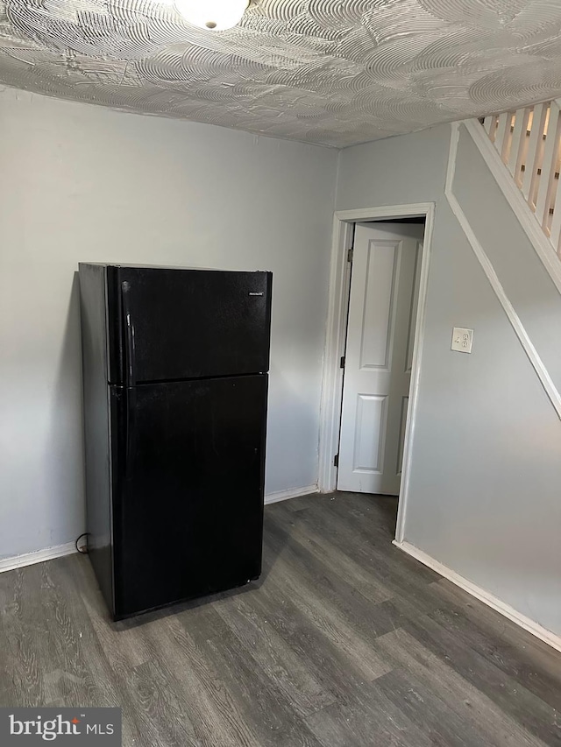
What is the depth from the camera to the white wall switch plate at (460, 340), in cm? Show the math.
Edge pixels: (463, 328), (460, 352)
Actual size across the line of sight: about 12.5 cm
Apparent size = sqrt((463 - 460)^2 + (352 - 328)^2) = 24 px
Focal length: about 520 px
Depth = focal length * actual size / apparent size = 520 * 12.5 / 24 = 270.8 cm
